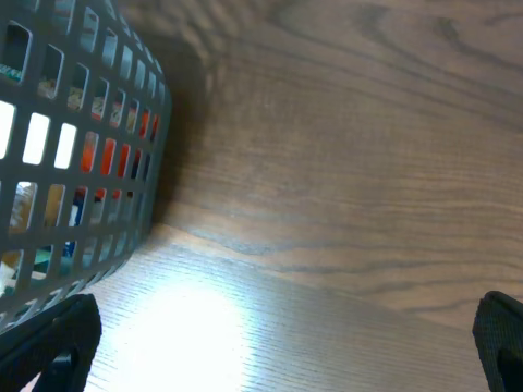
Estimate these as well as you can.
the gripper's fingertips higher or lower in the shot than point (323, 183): Lower.
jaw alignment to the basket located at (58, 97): 125mm left / 40mm up.
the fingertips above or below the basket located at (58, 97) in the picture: Below.
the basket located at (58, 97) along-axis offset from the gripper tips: 121mm.
